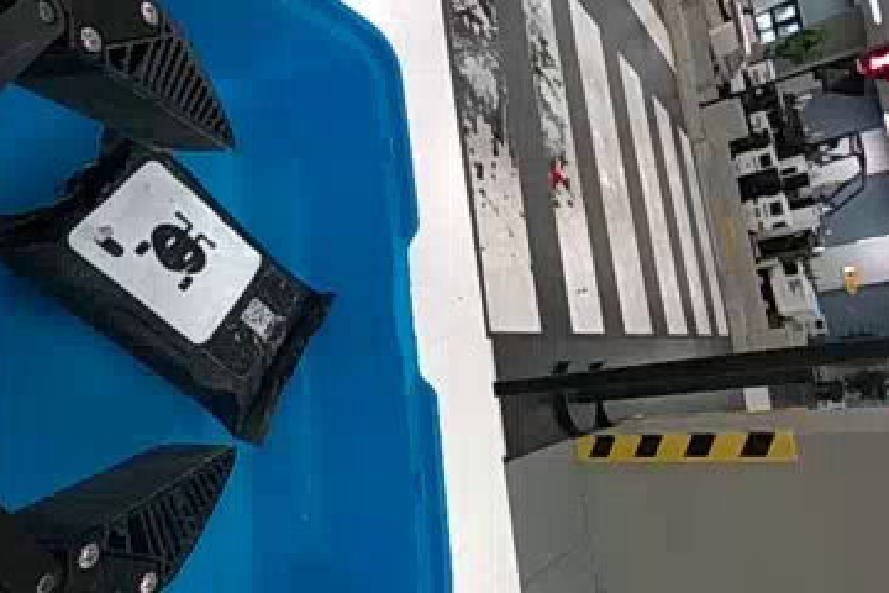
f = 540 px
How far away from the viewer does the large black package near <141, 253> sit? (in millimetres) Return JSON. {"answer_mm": 213}
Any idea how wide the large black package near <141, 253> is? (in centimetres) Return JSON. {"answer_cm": 7.0}
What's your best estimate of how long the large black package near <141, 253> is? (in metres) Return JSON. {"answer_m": 0.120}
